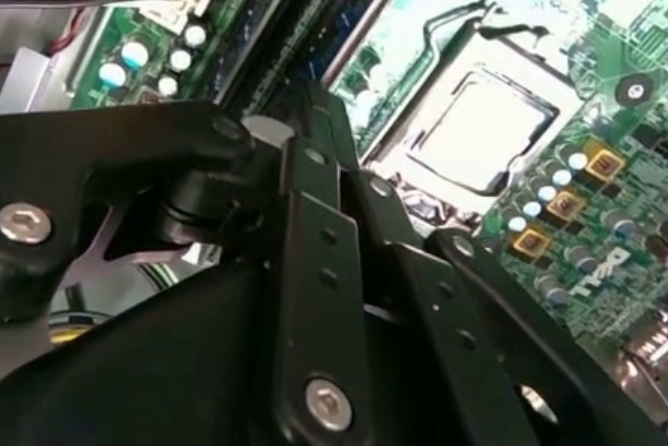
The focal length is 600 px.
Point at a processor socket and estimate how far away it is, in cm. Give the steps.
Position in the image: (475, 126)
Opposite edges: (426, 192), (532, 56)
Apparent size = √((532 − 426)² + (192 − 56)²) = 172 px
Real size ≈ 5.4 cm
Depth = focal length × real size ÷ apparent size = 600 × 5.4 ÷ 172 = 18.8 cm
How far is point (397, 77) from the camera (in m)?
0.18
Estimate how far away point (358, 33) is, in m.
0.17
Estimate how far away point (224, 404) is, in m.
0.07
